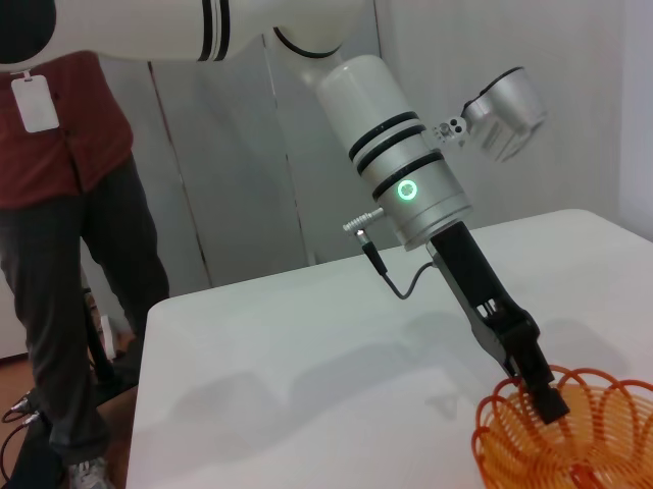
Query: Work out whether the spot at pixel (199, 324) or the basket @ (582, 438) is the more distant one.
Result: The spot at pixel (199, 324)
